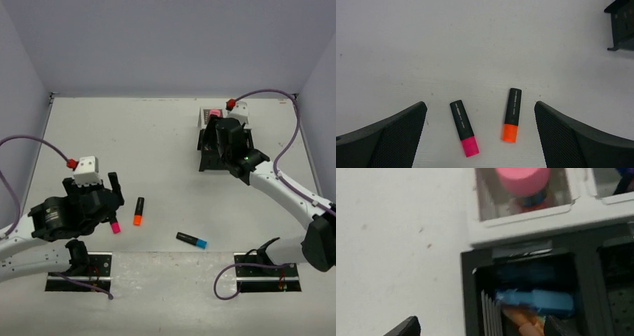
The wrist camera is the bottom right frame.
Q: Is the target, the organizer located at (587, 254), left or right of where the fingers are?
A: right
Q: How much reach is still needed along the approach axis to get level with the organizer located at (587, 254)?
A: 0.074 meters
